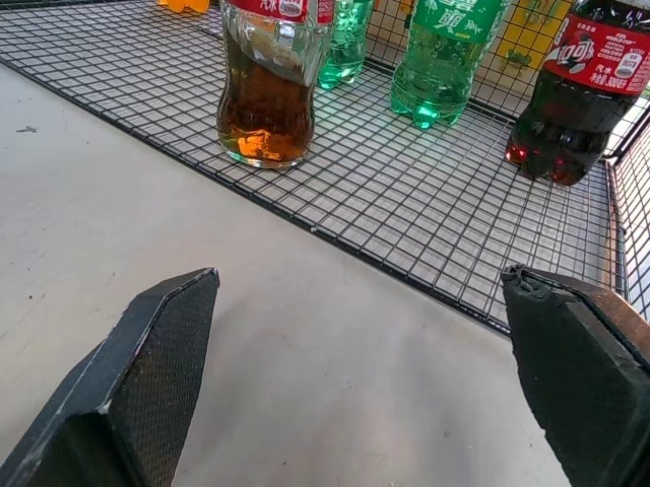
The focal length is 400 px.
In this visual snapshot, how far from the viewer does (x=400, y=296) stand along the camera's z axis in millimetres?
169

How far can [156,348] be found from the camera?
0.07m

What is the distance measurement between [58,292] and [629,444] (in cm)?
15.9

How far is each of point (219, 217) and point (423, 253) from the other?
9.8cm

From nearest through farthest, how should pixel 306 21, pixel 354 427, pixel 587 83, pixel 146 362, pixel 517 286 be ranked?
pixel 146 362 → pixel 517 286 → pixel 354 427 → pixel 306 21 → pixel 587 83

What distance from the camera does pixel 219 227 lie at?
181mm

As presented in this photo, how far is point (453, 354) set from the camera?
0.15 metres

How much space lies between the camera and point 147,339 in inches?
2.63

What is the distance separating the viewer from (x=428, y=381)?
5.50 inches

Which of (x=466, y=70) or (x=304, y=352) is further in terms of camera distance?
(x=466, y=70)

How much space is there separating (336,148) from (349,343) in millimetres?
156

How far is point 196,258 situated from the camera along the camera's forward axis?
163mm

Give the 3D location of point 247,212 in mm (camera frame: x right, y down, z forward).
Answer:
(-36, -15, 193)

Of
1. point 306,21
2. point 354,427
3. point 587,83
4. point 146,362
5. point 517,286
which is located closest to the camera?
point 146,362

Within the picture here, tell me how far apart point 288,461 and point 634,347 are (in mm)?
89

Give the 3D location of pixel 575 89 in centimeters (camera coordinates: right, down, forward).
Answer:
(16.0, -9.7, 25.0)

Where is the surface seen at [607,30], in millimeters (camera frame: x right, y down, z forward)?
(167, -124, 231)

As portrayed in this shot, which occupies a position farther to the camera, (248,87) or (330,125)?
(330,125)

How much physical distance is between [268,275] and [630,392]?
0.12m

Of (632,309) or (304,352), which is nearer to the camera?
(632,309)

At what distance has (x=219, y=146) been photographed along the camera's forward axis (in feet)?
0.77

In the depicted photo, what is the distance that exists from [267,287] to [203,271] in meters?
0.06

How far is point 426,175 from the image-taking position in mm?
261
